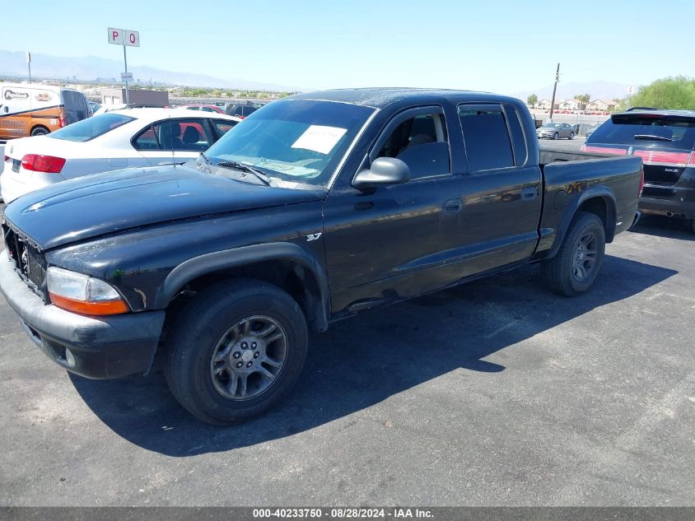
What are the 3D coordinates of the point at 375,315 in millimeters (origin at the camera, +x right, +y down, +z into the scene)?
(253, 492, 4871)

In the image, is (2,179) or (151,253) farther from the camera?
(2,179)

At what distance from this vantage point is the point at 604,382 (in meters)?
3.83

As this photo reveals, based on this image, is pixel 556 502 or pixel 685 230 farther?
pixel 685 230

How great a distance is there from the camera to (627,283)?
6096 millimetres

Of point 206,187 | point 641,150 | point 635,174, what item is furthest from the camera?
point 641,150

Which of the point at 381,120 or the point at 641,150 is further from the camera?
the point at 641,150

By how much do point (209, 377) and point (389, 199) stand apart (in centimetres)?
159

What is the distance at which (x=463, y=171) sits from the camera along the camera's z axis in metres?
4.08

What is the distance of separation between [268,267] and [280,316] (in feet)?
1.20

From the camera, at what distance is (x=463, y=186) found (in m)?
4.04

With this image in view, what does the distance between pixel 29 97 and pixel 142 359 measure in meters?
17.2

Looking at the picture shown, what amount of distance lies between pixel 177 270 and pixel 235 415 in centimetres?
95

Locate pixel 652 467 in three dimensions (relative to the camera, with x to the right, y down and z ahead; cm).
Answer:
(163, 110, 292)

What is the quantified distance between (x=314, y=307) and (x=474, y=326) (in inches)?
72.2

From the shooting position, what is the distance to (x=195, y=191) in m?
3.24

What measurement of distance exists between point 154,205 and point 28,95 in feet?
55.1

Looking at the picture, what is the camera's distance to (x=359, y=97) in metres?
3.90

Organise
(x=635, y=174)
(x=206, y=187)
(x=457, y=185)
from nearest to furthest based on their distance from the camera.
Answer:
(x=206, y=187) < (x=457, y=185) < (x=635, y=174)

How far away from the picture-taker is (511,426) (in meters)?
3.23

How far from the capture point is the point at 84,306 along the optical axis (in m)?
2.65

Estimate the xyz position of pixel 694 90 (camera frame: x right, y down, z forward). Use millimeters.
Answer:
(28877, -14184, 45459)

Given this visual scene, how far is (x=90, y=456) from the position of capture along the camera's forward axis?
113 inches
